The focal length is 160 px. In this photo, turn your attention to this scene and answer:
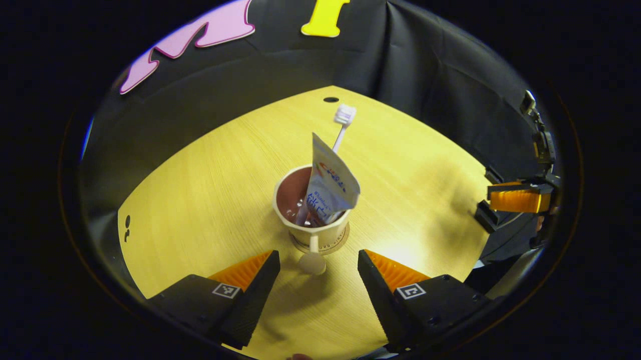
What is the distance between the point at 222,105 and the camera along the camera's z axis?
32.4 cm

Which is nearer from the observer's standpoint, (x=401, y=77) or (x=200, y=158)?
(x=200, y=158)

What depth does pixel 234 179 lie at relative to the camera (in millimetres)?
282

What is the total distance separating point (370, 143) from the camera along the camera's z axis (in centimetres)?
32.9

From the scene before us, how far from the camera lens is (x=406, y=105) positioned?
0.608 m

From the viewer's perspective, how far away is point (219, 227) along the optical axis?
222mm

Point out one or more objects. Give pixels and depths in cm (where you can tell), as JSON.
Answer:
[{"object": "round coaster", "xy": [343, 239], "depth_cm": 21.3}, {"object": "white toothpaste tube", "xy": [331, 185]}, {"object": "toothbrush", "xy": [344, 115]}, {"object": "beige cup", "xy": [320, 231], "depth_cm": 13.3}, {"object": "yellow wooden desktop", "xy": [211, 190], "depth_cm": 26.6}]

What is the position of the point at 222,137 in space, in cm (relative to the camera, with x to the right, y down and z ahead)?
(-26.8, -14.6, 36.5)

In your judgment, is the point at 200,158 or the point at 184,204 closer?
the point at 184,204

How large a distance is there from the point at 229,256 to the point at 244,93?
438 millimetres

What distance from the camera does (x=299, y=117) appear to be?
0.400 metres

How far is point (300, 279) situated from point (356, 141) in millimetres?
313

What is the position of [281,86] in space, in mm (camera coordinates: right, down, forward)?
(-117, -337, 392)

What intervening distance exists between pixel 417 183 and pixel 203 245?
0.409 metres

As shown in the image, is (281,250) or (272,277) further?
(281,250)

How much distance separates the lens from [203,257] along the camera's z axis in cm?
18.7

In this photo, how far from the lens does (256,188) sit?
0.884 feet

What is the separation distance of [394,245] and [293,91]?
1.780 feet
